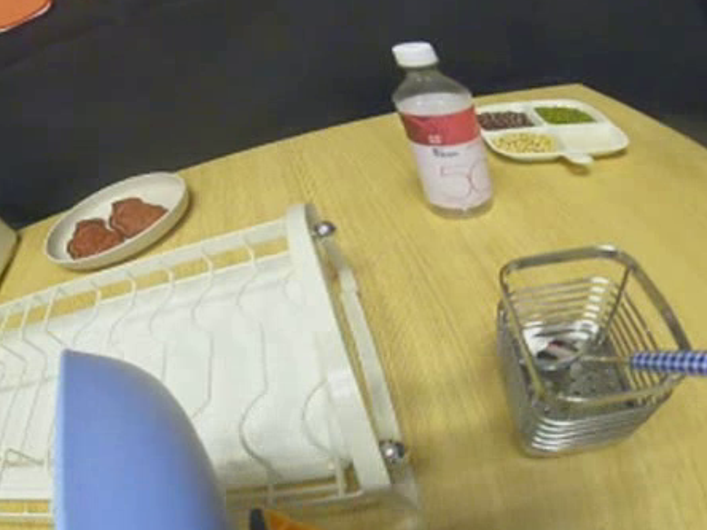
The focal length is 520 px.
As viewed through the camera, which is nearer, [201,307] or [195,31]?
[201,307]

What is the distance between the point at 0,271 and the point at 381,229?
500mm

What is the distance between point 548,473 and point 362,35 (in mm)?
619

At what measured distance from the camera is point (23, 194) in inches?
28.30

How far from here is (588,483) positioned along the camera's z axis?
0.915ft

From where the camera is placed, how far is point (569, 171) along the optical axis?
0.505 metres

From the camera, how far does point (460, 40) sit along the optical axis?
0.673 meters

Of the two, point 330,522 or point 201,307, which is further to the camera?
point 201,307

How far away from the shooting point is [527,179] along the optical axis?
1.663ft

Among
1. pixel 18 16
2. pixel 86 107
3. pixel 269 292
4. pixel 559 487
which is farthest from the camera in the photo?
pixel 86 107

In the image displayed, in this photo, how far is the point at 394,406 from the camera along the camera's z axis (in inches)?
13.72

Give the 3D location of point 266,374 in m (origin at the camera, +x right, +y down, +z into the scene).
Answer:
(-0.062, 0.092, 0.369)

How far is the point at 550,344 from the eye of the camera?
34.1 centimetres

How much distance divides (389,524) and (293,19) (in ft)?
2.127

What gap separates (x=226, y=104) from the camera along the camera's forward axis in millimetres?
689

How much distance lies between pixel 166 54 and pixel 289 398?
547 millimetres

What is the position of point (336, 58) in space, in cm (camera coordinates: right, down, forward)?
(-0.3, -32.4, 66.9)
